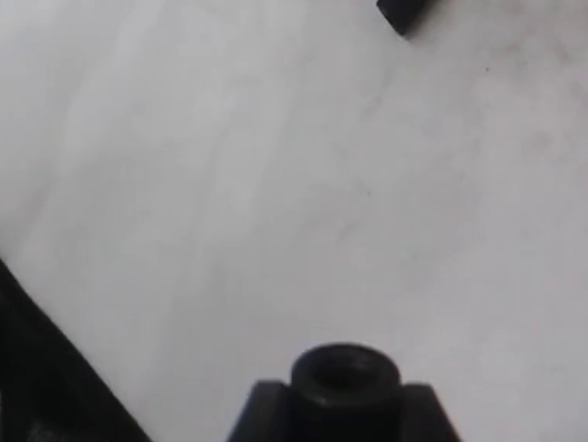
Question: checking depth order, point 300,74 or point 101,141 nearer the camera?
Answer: Point 300,74.

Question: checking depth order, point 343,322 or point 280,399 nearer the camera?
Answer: Point 280,399.

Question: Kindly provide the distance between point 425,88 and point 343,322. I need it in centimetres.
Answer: 10.3 cm.

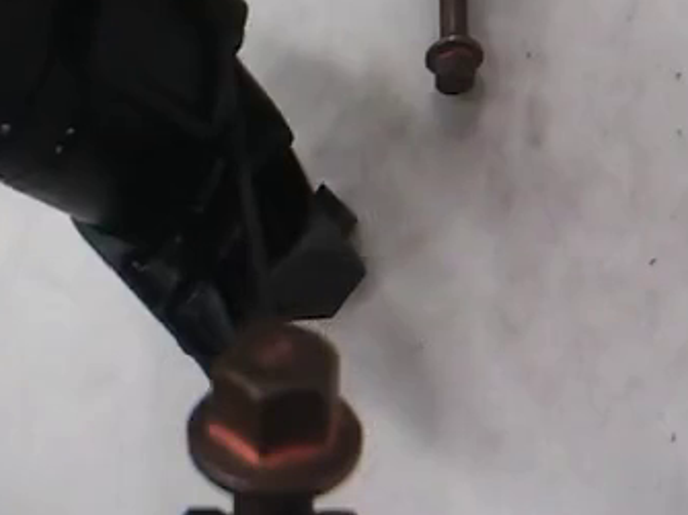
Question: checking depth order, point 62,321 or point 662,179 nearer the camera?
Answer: Point 662,179.

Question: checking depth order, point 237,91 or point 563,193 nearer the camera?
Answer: Point 237,91.

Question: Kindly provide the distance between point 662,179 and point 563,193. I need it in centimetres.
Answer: 2.8 cm.

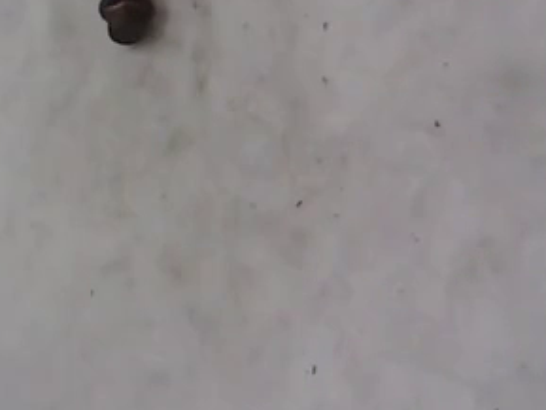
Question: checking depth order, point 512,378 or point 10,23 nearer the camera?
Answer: Point 512,378.

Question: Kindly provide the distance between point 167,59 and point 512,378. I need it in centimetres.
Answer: 13.8 cm.

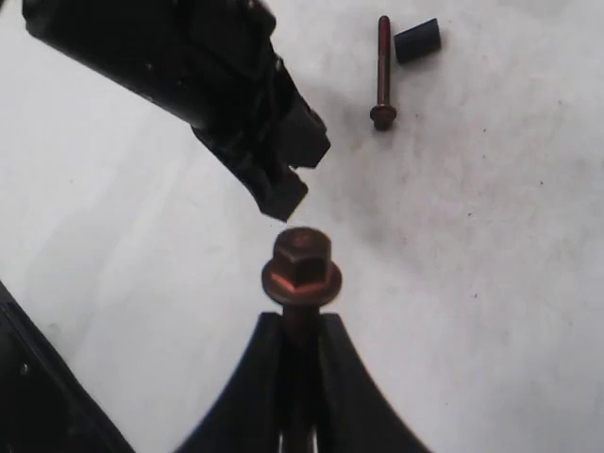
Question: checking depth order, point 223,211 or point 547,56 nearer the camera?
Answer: Point 547,56.

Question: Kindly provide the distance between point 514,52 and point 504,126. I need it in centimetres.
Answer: 4.9 cm.

